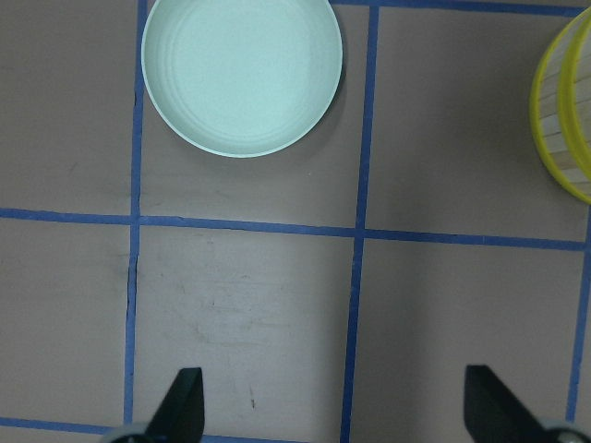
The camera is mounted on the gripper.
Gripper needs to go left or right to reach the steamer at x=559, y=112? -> right
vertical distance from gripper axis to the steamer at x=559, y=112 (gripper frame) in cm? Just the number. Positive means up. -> 13.4
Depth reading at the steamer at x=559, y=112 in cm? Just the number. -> 38.8
